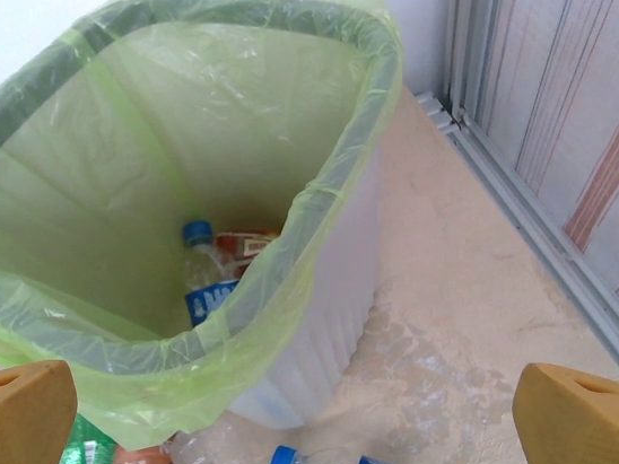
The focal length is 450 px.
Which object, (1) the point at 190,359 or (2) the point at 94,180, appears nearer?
(1) the point at 190,359

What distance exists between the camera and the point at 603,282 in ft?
1.65

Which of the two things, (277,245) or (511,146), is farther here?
(511,146)

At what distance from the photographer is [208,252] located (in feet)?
1.50

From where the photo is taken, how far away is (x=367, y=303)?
43.5cm

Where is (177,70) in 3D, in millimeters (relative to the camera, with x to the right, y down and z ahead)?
(-108, -133, 358)

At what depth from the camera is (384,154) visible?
1.964 feet

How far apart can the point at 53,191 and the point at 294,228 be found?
234 mm

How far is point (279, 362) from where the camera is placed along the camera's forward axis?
0.24 m

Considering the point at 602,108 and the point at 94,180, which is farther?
the point at 602,108

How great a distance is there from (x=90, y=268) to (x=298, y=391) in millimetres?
202

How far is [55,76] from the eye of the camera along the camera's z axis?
307mm

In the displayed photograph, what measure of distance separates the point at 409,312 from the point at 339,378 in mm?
110

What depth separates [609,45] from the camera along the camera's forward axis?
381 millimetres

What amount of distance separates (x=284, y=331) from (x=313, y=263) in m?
0.03

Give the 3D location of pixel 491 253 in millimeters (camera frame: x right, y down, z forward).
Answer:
(199, 23, 494)

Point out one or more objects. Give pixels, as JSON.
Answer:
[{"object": "blue-capped clear bottle", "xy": [199, 277]}]

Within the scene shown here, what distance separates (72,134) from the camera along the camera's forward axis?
0.33 metres
